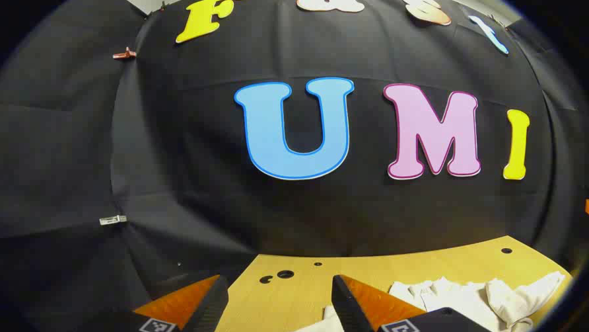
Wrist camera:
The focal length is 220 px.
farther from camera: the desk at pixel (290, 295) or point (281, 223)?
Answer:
Point (281, 223).
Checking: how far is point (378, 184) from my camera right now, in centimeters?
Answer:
Around 57 cm.
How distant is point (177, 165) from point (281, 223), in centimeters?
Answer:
Around 42 cm.
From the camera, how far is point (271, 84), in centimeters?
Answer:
Around 57 cm.
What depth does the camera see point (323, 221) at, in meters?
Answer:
Around 0.63 m.
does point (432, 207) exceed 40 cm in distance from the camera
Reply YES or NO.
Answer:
YES.
